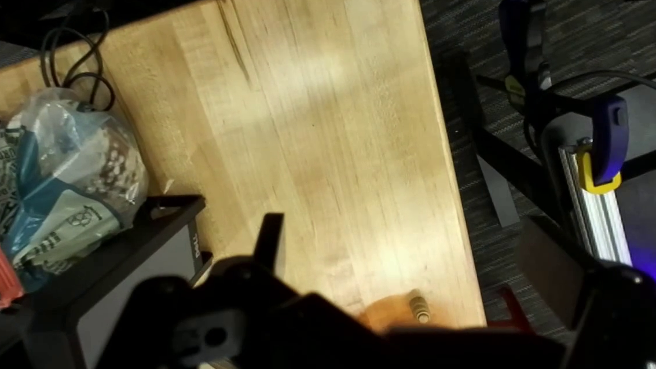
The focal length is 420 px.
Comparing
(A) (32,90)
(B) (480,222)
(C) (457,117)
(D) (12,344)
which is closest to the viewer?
(D) (12,344)

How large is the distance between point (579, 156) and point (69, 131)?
38.9cm

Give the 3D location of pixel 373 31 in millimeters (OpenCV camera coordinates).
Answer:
(35, -117, 325)

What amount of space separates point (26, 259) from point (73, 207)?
44mm

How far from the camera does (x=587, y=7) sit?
116.4cm

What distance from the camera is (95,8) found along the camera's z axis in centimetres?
33.3

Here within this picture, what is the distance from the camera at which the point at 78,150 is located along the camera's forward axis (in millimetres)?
286

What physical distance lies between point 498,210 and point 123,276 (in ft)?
4.437

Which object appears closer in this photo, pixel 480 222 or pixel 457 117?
pixel 457 117

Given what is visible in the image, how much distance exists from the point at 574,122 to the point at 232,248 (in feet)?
1.057

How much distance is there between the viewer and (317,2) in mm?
320

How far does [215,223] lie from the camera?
0.376 meters

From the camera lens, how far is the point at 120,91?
0.345 m

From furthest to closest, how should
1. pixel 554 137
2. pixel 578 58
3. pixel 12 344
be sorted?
pixel 578 58, pixel 554 137, pixel 12 344

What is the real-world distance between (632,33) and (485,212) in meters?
0.661

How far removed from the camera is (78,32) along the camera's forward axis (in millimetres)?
330

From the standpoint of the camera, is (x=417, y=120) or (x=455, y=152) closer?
(x=417, y=120)

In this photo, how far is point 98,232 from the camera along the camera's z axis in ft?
0.992

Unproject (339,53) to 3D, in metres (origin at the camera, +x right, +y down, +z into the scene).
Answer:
(0.009, -0.102, 0.331)

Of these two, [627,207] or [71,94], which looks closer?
[71,94]

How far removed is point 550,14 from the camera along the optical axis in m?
1.160

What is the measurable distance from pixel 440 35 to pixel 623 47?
501 mm

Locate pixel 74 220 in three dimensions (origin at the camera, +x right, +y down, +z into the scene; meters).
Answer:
(-0.172, 0.025, 0.288)
